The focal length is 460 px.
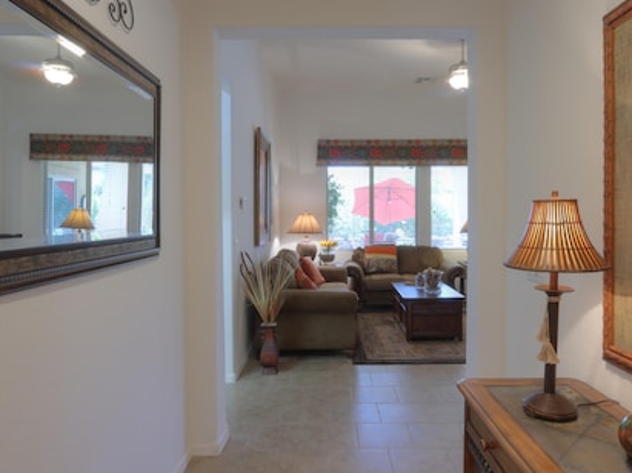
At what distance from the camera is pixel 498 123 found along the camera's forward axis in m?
2.56

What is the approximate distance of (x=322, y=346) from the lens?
14.3 feet

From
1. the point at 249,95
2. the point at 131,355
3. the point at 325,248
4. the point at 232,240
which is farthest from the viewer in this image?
the point at 325,248

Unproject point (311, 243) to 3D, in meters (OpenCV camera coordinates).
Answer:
(-0.05, 0.10, 6.88)

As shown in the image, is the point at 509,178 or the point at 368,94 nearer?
the point at 509,178

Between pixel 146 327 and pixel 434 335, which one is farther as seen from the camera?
pixel 434 335

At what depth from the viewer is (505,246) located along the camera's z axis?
2.57m

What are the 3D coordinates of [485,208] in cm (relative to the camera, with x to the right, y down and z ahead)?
(99, -17, 260)

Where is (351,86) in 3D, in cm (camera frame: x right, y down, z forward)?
(53, -217, 659)

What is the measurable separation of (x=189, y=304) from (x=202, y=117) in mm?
1067

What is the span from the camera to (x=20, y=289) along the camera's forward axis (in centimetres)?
124

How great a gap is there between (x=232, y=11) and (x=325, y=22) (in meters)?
0.53

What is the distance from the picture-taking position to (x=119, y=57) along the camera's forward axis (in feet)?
5.85

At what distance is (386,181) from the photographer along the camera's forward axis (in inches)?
282

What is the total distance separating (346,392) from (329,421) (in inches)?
20.1

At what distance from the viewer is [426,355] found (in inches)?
175

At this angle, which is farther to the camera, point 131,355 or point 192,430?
point 192,430

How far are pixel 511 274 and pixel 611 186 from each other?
3.64 ft

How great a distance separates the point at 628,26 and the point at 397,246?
5.62 m

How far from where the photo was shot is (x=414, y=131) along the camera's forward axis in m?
7.02

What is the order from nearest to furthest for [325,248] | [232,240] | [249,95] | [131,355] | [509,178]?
[131,355] < [509,178] < [232,240] < [249,95] < [325,248]

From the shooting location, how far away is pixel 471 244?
8.85 ft

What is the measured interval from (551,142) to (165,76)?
1871 millimetres
